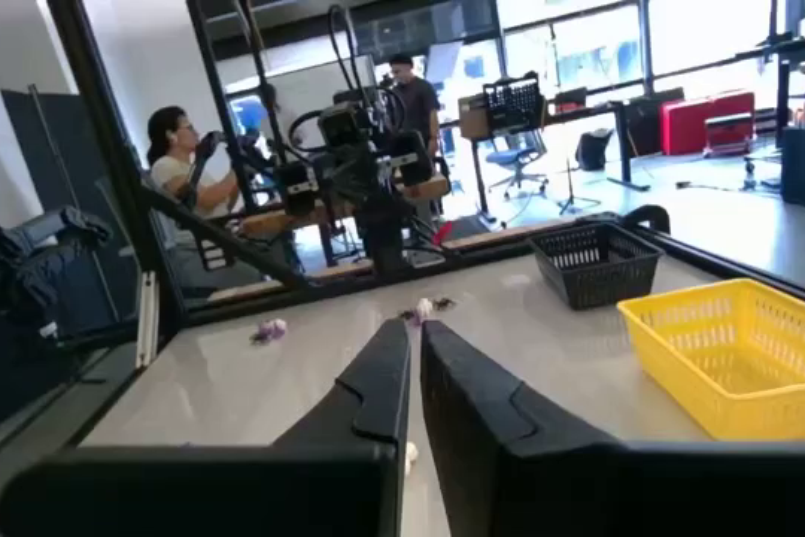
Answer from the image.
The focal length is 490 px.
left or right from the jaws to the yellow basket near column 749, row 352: right
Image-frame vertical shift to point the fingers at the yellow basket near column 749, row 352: down
